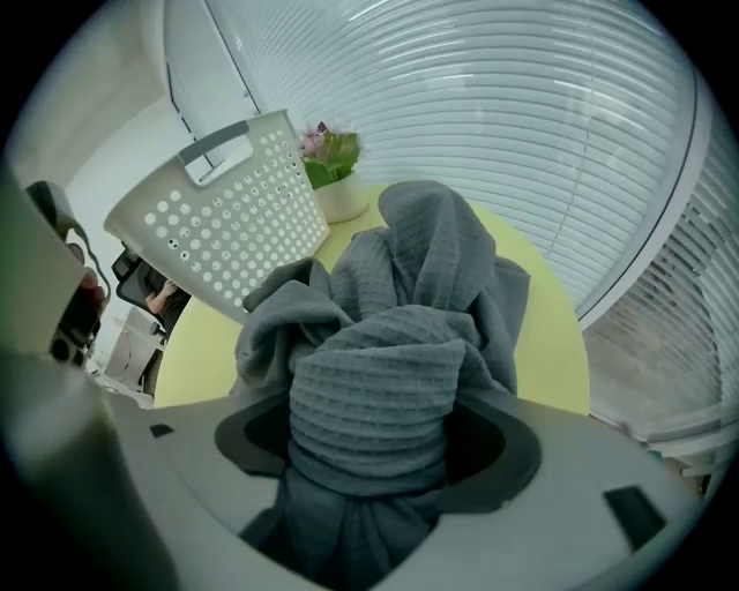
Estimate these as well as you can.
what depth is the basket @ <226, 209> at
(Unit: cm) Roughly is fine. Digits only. 14
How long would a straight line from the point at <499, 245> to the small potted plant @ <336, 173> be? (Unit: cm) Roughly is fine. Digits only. 29
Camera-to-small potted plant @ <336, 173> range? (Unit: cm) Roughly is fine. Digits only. 28
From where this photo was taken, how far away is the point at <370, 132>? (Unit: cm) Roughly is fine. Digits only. 34
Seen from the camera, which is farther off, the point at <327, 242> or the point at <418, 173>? point at <418, 173>
